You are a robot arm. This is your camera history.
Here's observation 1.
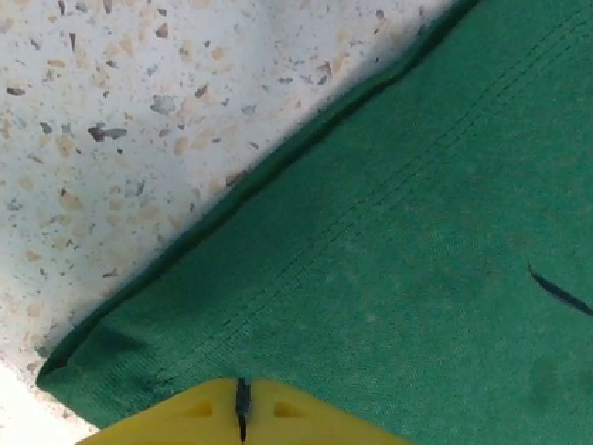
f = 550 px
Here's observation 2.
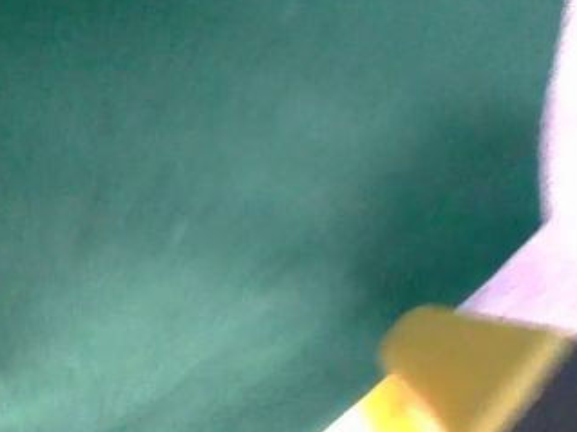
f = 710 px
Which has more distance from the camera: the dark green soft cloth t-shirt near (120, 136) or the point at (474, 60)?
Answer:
The point at (474, 60).
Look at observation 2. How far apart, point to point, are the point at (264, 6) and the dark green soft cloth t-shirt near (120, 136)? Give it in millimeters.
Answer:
36 millimetres.
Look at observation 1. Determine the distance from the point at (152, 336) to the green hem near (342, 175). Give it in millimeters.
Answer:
50 millimetres.
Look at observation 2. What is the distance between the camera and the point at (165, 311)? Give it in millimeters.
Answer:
142 millimetres.
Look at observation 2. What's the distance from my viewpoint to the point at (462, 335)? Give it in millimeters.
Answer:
152 millimetres.
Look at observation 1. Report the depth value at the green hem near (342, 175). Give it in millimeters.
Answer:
114 millimetres.
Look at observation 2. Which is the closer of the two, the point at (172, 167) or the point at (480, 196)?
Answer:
The point at (172, 167).
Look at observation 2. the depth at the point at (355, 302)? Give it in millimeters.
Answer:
185 millimetres.
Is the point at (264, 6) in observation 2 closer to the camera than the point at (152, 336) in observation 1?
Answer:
No.
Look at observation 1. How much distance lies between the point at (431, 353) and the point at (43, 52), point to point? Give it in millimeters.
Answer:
110 millimetres.
